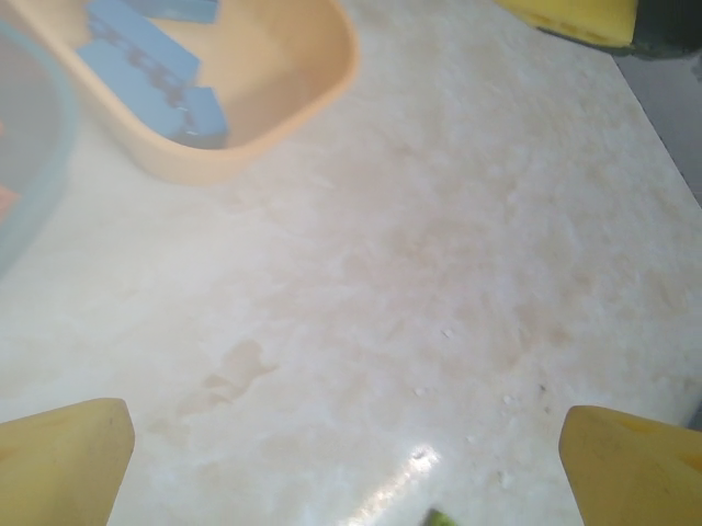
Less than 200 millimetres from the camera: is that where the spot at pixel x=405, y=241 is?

No

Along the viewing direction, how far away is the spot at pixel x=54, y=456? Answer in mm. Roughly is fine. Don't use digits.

Seventy-one millimetres

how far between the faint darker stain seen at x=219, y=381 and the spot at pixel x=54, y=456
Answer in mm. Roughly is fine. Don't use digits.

One hundred eighty-eight millimetres

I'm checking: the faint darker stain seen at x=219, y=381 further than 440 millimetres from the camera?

No

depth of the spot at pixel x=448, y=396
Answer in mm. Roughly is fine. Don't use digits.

Three hundred sixteen millimetres

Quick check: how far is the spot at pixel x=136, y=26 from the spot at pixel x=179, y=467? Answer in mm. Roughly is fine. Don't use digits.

Two hundred fifty-one millimetres

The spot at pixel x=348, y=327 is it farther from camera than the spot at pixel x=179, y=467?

Yes

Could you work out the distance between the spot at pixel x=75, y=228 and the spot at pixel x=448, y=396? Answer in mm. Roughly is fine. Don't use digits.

Two hundred sixty-seven millimetres

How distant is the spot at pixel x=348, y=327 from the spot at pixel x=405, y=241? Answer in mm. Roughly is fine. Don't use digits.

Eighty-four millimetres

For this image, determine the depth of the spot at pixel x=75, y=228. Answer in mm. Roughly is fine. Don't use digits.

Two hundred forty-two millimetres

